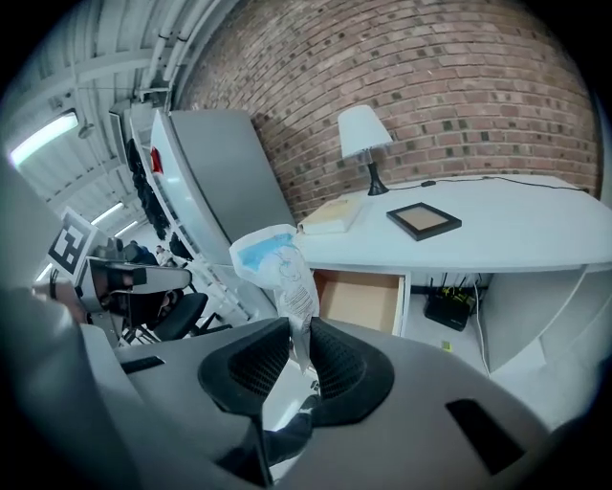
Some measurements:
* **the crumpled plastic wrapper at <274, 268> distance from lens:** 9.8 cm
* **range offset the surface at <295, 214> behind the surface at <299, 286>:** 96.8 cm
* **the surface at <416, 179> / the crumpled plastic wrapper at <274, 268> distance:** 79.0 cm
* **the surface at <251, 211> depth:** 74.9 cm
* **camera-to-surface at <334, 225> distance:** 38.0 cm
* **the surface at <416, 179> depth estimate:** 55.4 cm
